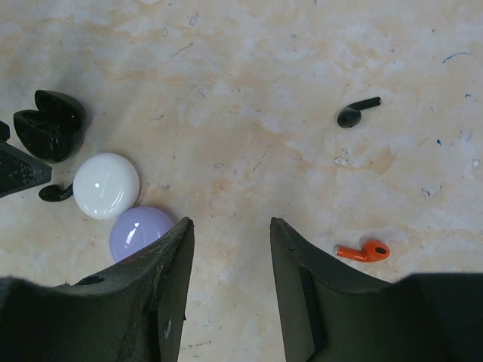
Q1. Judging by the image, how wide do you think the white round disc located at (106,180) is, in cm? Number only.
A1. 4.8

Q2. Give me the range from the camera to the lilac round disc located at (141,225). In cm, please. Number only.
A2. 20.3

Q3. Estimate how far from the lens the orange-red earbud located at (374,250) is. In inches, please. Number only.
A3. 7.2

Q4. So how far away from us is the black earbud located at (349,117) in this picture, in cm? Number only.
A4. 19.2

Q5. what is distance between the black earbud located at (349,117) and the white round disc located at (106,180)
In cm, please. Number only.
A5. 17.2

